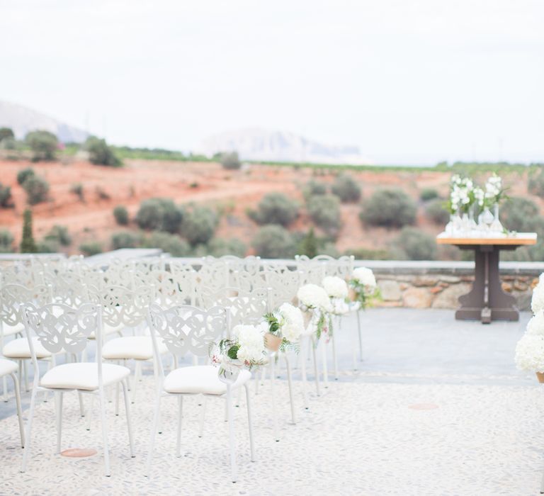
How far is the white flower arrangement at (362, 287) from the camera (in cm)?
575.0
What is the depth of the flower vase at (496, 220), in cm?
788.7
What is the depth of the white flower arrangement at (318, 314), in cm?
477.3
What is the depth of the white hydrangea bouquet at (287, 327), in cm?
406.6
